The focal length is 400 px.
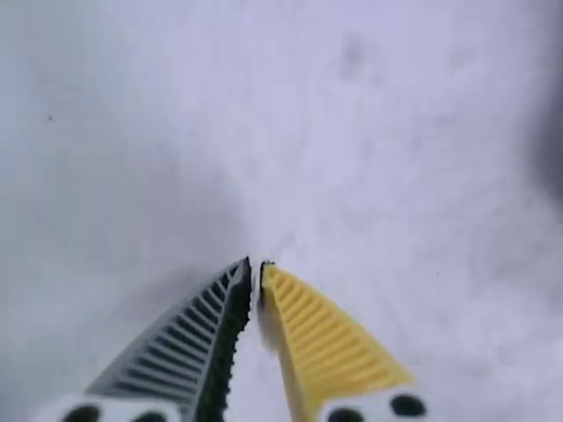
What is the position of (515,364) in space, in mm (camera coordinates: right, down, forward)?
(84, 54, 144)

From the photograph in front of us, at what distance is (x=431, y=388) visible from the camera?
0.143 metres

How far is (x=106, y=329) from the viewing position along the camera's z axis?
5.66 inches

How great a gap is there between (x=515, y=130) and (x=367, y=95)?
0.181ft

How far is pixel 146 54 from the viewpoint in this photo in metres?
0.146

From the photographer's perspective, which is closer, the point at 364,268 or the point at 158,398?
the point at 158,398

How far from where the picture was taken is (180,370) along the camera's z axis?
0.286ft

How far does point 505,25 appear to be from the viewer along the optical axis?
14.6cm

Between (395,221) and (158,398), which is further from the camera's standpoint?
(395,221)

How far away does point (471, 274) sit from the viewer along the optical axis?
5.68 inches

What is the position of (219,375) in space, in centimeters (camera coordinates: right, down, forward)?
(-1.4, 3.7, 9.2)

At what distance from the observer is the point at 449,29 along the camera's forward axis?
0.146m

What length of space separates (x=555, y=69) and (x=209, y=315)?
0.149 meters

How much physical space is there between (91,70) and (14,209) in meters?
0.058

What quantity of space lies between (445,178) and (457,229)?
0.062ft

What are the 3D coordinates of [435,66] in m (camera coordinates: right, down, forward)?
(0.056, -0.055, 0.146)

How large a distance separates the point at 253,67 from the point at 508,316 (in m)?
0.129

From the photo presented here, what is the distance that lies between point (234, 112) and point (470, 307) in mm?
111

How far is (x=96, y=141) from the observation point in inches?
5.71

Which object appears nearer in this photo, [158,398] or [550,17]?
[158,398]

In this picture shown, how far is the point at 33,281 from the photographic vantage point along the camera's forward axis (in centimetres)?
14.4
